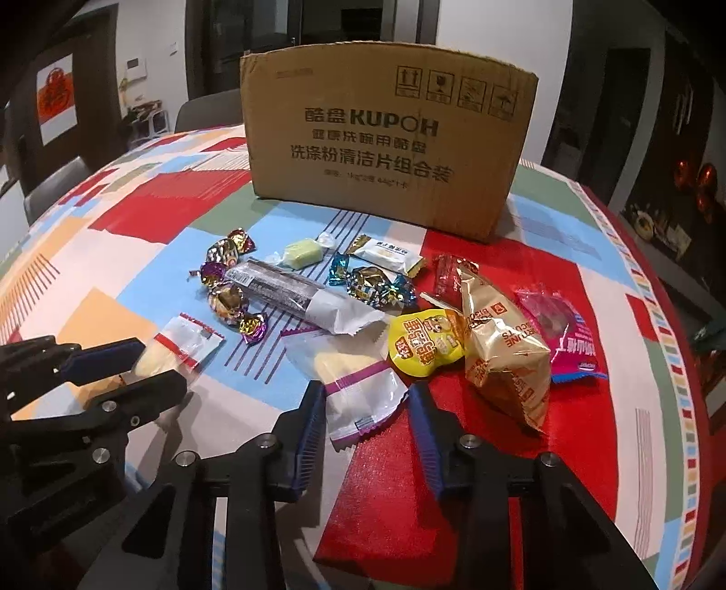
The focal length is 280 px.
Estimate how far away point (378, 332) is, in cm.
14.7
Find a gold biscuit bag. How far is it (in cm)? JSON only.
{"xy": [504, 359], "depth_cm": 10.1}
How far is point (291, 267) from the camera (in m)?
0.184
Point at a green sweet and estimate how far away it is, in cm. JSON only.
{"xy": [302, 252], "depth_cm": 18.1}
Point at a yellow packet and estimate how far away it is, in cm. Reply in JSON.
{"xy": [424, 345], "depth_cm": 13.0}
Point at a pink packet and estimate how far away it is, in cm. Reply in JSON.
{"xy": [563, 336], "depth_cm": 13.0}
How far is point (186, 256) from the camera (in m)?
0.191
